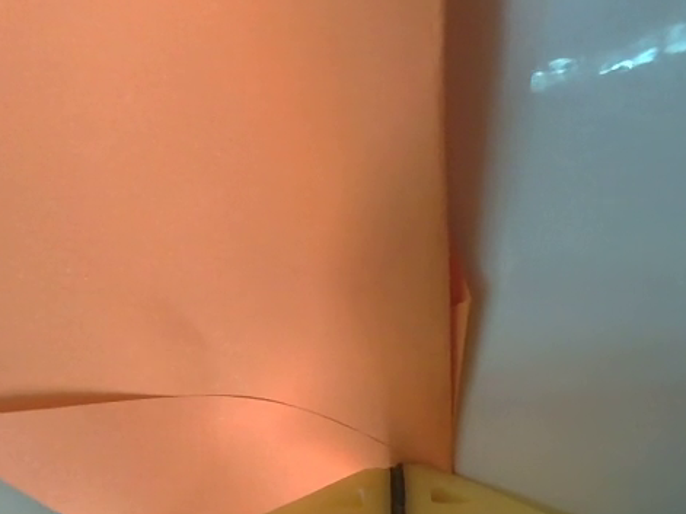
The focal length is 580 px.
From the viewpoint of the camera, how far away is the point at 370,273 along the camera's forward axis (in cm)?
8.6

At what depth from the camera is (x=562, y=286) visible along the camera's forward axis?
0.059 m

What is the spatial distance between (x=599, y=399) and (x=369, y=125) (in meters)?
0.045

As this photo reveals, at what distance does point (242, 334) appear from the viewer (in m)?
0.112

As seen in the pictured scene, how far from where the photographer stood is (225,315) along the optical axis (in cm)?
11.3

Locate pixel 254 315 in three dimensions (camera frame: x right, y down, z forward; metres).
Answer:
(-0.016, 0.011, 0.108)

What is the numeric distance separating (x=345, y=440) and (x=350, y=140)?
0.175 feet

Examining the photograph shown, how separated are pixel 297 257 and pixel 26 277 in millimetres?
74

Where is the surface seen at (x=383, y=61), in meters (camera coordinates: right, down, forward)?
(0.005, -0.025, 0.074)

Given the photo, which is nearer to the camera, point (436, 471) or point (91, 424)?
point (436, 471)

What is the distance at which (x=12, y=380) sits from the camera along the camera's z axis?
0.139 m

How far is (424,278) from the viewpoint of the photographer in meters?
0.078

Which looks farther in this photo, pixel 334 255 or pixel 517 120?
pixel 334 255

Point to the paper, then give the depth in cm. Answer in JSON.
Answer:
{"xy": [185, 192], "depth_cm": 10.6}

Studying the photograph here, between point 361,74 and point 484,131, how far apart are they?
0.023m

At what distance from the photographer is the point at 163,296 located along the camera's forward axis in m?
0.122

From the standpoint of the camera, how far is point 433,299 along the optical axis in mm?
78

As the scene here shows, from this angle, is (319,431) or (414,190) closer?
(414,190)
